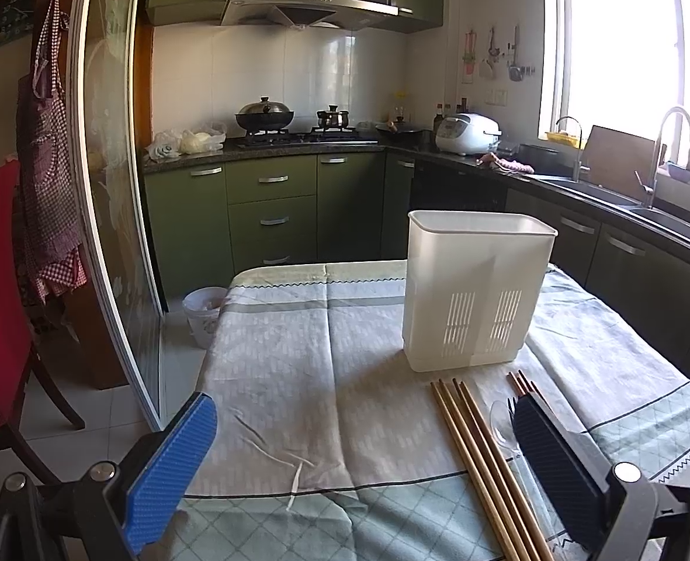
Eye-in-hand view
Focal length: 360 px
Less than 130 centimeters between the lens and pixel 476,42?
no
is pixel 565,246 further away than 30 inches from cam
yes
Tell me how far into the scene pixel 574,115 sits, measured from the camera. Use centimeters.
approx. 141.1 centimeters
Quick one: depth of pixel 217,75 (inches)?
approx. 71.6 inches
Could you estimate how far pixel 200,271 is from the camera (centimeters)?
approx. 176.5 centimeters
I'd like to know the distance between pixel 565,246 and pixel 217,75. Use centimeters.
approx. 202.8 centimeters
